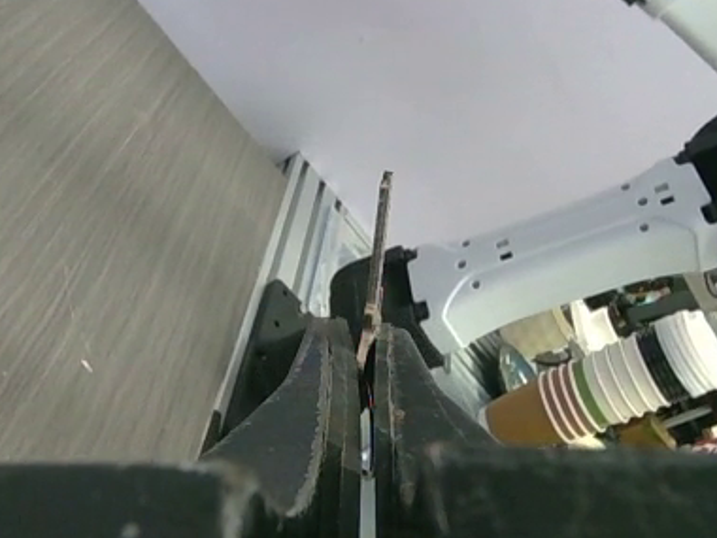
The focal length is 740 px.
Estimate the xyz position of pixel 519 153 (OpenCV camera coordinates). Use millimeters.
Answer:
(175, -125, 795)

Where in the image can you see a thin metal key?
(380, 253)

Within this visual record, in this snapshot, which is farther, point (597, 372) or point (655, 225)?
point (597, 372)

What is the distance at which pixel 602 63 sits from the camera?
2.356 feet

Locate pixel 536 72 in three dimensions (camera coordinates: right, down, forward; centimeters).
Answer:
(17.9, -19.7, 73.1)

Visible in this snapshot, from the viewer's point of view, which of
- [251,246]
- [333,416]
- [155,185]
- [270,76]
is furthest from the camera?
[270,76]

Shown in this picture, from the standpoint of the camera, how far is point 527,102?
754 millimetres

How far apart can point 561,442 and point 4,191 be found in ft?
2.162

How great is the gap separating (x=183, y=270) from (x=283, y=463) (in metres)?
0.491

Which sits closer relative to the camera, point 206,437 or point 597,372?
point 206,437

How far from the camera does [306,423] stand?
0.303ft

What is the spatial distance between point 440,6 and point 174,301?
14.95 inches

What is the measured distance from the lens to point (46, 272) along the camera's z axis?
0.442m

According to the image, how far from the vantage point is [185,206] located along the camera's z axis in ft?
1.944

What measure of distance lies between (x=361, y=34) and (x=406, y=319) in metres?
0.348

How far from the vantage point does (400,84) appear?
75.2 centimetres

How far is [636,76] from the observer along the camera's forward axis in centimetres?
72.3

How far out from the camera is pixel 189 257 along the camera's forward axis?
569 millimetres
